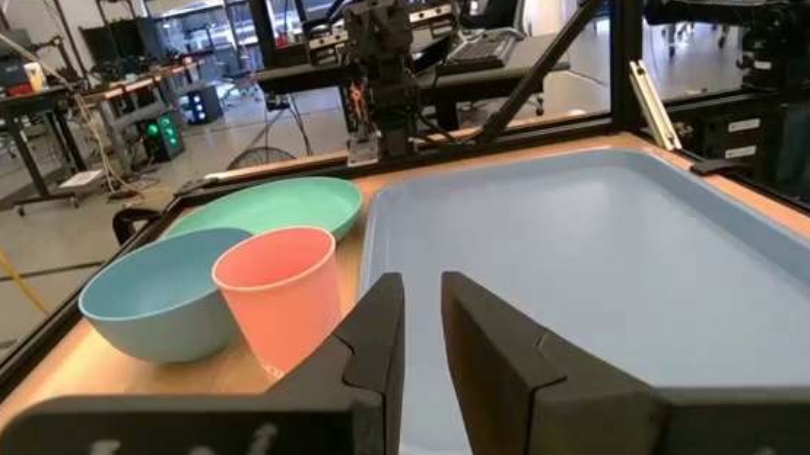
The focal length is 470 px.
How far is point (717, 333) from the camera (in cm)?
31.5
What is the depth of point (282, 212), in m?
0.677
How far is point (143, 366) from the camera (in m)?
0.406
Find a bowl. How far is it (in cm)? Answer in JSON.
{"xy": [159, 285], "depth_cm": 44.9}
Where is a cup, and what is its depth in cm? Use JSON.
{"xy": [276, 315], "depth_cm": 28.9}
